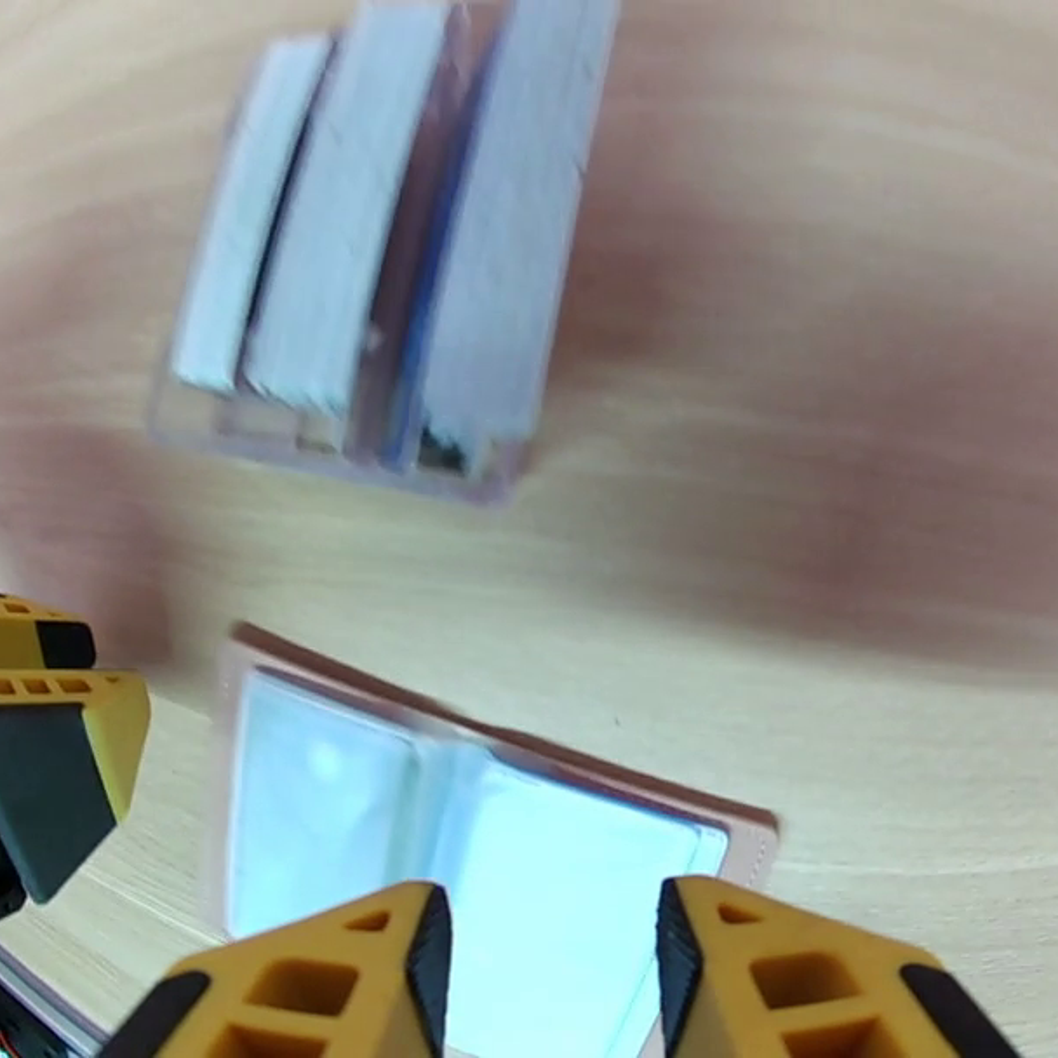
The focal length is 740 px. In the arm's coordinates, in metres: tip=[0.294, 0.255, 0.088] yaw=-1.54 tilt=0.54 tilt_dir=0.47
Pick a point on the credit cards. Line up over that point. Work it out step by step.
Credit cards: at (347, 244)
Where the gripper would land: (642, 754)
Offset right in the picture ≈ -0.040 m
Offset up in the picture ≈ 0.099 m
Picture right, in the arm's axes = (cos(yaw), sin(yaw)) = (cos(-1.54), sin(-1.54)) = (0.031, -1.000)
Picture up, in the arm's axes = (-sin(yaw), cos(yaw)) = (1.000, 0.031)
Move = offset right * picture right + offset up * picture up = -0.040 * (0.031, -1.000) + 0.099 * (1.000, 0.031) = (0.098, 0.043) m
New position = tip + move = (0.294, 0.255) + (0.098, 0.043) = (0.392, 0.298) m
Length of the move = sqrt(0.098^2 + 0.043^2) = 0.107 m
Lined up before moving (within 0.02 m)? 0.107 >= 0.02, so no
